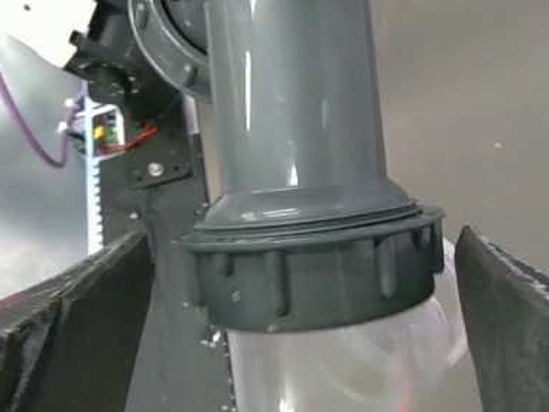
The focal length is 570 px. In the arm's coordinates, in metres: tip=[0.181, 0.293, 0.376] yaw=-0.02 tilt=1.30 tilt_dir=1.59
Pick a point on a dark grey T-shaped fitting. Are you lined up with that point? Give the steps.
Dark grey T-shaped fitting: pixel (312, 242)
Where the gripper would land if it went straight down: (306, 243)
Gap right in the image ≈ 0.008 m
Gap up in the image ≈ -0.012 m
Image right, in the arm's axes = (cos(yaw), sin(yaw)) = (cos(-0.02), sin(-0.02)) = (1.000, -0.020)
Image up, in the arm's axes = (-sin(yaw), cos(yaw)) = (0.020, 1.000)
Move = gap right * image right + gap up * image up = 0.008 * (1.000, -0.020) + (-0.012) * (0.020, 1.000) = (0.008, -0.012) m
New position = tip + move = (0.181, 0.293) + (0.008, -0.012) = (0.189, 0.281) m
Length of the move = sqrt(0.008^2 + (-0.012)^2) = 0.014 m
Lined up (within 0.02 m)? 0.014 < 0.02, so yes
